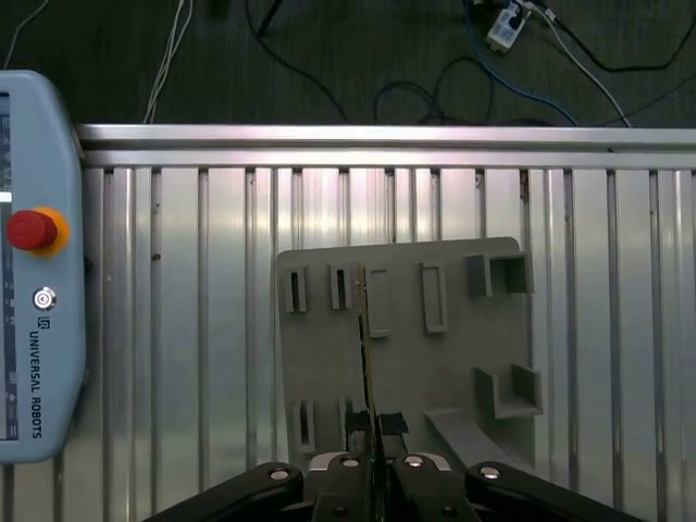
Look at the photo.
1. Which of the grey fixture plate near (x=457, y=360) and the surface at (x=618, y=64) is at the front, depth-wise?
the grey fixture plate near (x=457, y=360)
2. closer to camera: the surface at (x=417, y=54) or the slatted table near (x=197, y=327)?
the slatted table near (x=197, y=327)
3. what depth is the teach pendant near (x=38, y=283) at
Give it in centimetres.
roughly 31.7 centimeters
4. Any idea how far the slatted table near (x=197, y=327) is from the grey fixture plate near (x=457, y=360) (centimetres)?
roughly 21.9 centimeters
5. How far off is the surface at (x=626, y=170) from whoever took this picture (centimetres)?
roughly 38.1 centimeters
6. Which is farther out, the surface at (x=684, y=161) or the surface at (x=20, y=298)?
the surface at (x=684, y=161)
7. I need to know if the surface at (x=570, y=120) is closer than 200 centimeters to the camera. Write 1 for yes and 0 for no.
1
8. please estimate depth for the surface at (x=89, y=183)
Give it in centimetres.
roughly 35.9 centimeters
